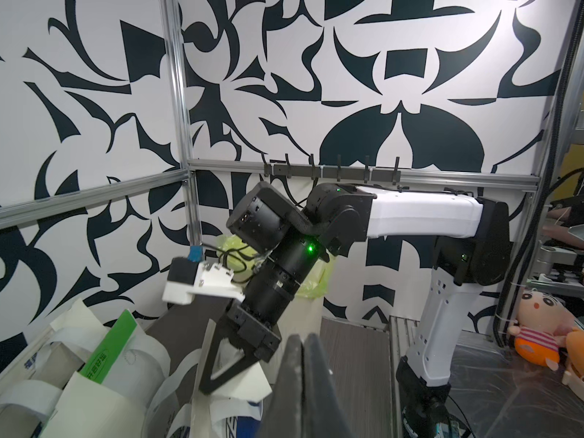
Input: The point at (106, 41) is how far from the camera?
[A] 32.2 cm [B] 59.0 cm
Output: [B]
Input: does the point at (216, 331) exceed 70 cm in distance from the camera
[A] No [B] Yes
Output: [A]
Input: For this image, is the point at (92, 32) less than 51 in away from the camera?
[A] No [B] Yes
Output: [B]
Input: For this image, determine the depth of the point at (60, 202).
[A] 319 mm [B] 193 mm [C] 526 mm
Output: [C]
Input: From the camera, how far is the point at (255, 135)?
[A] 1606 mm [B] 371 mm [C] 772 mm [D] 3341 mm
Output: [C]
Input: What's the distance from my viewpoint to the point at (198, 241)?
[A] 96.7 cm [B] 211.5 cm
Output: [A]
